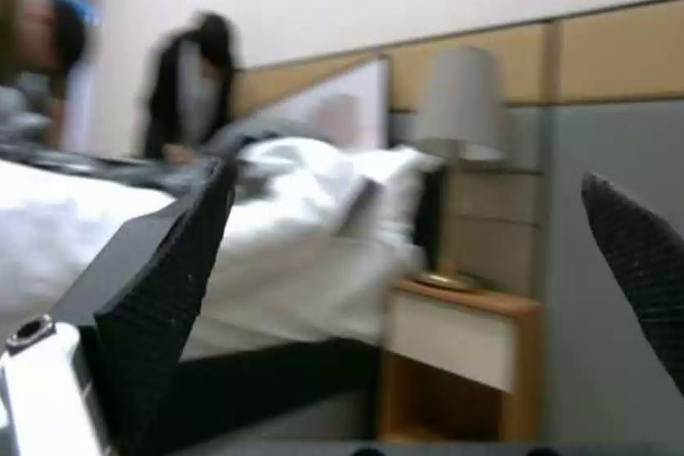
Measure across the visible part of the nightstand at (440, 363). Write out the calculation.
True size: about 49.2 cm
Edge pixels: (383, 359), (541, 371)
Size in the image = sqrt((541 - 383)^2 + (371 - 359)^2) = 158 px
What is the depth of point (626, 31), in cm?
118.9
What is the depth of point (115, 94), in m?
3.548
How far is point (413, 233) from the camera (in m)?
1.531
